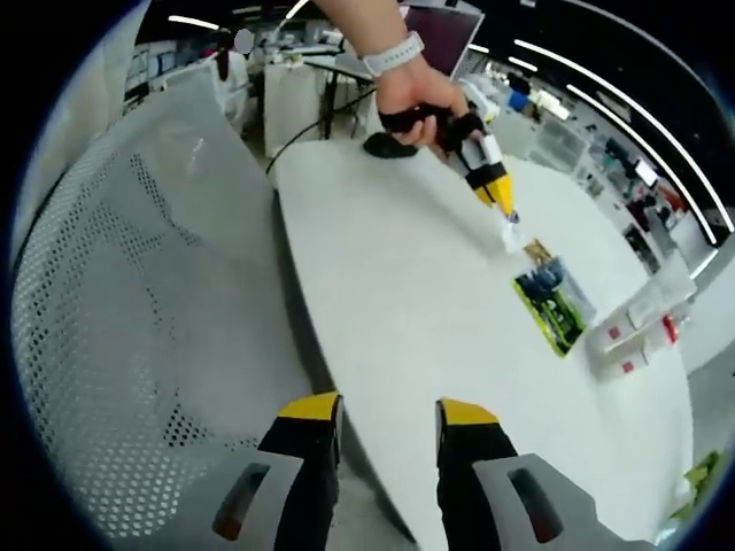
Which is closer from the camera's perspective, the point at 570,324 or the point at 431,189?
the point at 570,324

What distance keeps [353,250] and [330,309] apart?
0.070 metres

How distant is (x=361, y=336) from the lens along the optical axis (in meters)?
0.195

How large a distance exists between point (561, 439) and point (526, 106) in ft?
10.127

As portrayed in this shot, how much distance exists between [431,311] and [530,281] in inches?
6.29

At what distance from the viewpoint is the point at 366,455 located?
0.475 ft

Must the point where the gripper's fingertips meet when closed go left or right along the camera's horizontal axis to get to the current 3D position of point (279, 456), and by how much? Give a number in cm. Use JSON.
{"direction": "left", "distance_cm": 4.4}

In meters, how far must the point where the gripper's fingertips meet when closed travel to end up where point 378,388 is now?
0.054

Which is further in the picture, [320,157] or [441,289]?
[320,157]

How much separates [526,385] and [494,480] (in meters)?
0.194

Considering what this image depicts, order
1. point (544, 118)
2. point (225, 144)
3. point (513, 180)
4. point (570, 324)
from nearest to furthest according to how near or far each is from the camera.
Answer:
point (225, 144)
point (570, 324)
point (513, 180)
point (544, 118)

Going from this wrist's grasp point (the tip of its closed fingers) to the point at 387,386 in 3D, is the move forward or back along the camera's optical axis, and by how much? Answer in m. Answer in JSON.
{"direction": "forward", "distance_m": 0.049}

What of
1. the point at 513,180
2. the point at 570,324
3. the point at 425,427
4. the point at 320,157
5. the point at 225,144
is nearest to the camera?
the point at 425,427

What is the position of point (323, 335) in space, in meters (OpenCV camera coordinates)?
(-0.048, 0.039, 0.189)

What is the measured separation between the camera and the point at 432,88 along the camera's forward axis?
0.182 m

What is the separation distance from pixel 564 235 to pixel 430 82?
40.5cm

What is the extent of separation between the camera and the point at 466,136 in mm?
215

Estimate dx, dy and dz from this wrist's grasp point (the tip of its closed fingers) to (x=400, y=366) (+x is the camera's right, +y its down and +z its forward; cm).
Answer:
(0.2, 0.8, 6.0)

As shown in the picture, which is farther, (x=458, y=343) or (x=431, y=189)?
(x=431, y=189)

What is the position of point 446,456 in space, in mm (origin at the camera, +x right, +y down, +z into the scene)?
(21, 57, 66)

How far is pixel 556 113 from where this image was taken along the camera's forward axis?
3035 millimetres

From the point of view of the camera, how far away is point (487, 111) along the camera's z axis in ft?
0.693

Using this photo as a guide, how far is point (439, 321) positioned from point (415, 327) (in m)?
0.025

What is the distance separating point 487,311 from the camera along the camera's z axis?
9.36 inches

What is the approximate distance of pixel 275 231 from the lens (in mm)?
261

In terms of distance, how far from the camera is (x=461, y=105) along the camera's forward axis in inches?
7.77

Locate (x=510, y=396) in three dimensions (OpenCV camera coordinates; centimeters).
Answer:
(11.9, 10.2, 19.0)
